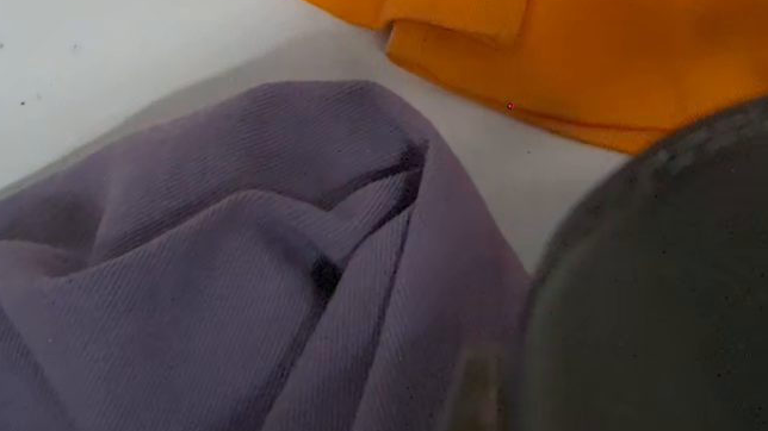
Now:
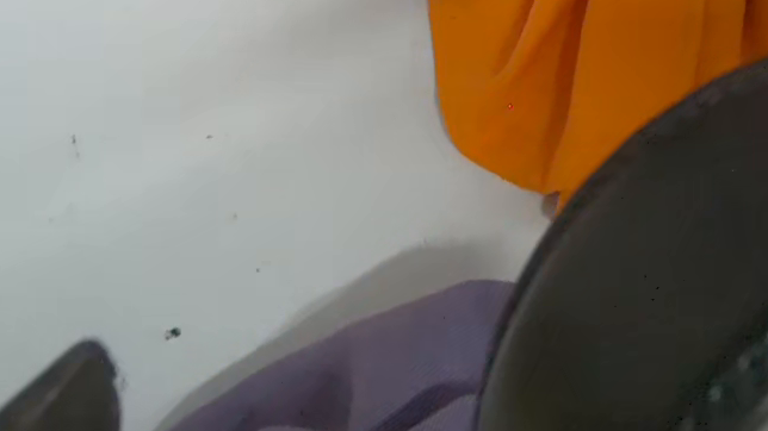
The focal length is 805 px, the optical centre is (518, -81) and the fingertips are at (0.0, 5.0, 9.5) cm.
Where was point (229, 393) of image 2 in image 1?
out of view
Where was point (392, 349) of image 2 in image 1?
[162, 154]
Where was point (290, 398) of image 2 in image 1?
[32, 220]
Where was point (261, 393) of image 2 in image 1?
out of view
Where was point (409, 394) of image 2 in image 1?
[176, 198]
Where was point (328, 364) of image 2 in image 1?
[81, 178]
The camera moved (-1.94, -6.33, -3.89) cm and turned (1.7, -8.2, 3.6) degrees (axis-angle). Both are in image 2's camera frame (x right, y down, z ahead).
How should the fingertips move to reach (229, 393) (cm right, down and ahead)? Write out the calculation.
Same point in image 1: out of view, so can't triangulate
Estimated depth ≈ 30.9 cm
Right of the camera ≈ -11.1 cm
Down from the camera ≈ 17.1 cm
From the fingertips = (right, down, depth) - fingertips = (-11.1, 17.1, 30.9) - (0.0, 5.0, 9.5) = (-11.1, 12.1, 21.4) cm
Between the fingers? no
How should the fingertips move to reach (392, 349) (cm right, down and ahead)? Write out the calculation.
Same point in image 1: (162, 154)
Lens distortion: small, but non-square pixels can throw off triangulation
Estimated depth ≈ 28.5 cm
Right of the camera ≈ -4.4 cm
Down from the camera ≈ 14.3 cm
From the fingertips = (right, down, depth) - fingertips = (-4.4, 14.3, 28.5) - (0.0, 5.0, 9.5) = (-4.4, 9.3, 19.0) cm
Between the fingers? no
